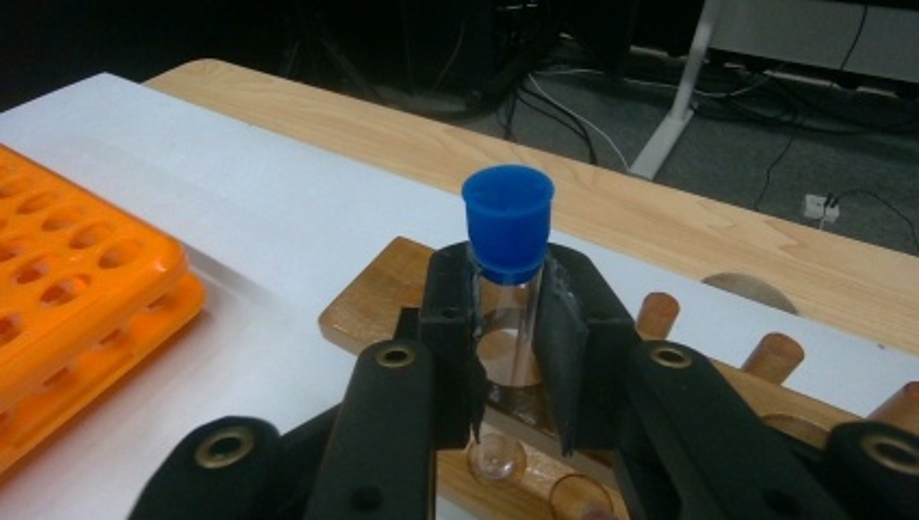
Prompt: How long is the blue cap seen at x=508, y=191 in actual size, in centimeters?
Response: 2cm

